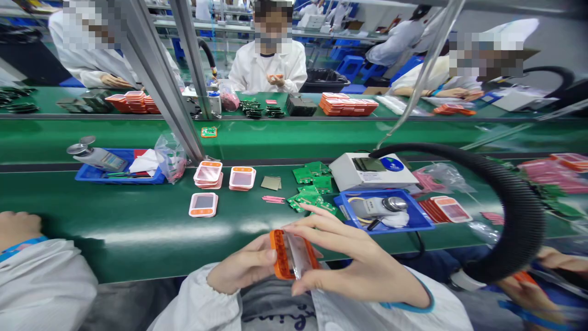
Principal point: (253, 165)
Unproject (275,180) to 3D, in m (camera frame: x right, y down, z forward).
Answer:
(0.072, 0.064, 0.474)

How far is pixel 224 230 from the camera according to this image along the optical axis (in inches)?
14.74

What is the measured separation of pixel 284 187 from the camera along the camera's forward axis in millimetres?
464

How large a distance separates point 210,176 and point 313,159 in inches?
15.08

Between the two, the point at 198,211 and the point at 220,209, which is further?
the point at 220,209

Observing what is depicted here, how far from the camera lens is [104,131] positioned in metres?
0.71

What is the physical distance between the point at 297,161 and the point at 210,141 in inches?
21.98

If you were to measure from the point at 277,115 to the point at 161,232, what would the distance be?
0.72 m

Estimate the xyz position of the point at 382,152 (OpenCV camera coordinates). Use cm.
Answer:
(34.7, -4.7, 39.6)

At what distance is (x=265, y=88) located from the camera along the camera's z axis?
1.03 metres

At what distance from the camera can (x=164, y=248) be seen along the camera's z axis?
340 mm

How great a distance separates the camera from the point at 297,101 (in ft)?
2.34

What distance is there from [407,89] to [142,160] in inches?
61.40

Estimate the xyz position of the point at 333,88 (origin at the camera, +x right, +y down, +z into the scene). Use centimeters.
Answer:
(67.6, -86.2, 124.2)

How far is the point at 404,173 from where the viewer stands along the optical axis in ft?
1.33

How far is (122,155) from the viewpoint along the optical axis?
470 mm

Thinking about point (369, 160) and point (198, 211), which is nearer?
point (198, 211)

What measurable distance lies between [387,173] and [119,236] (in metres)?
0.72

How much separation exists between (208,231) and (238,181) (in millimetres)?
181

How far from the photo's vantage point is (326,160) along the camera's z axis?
546 mm
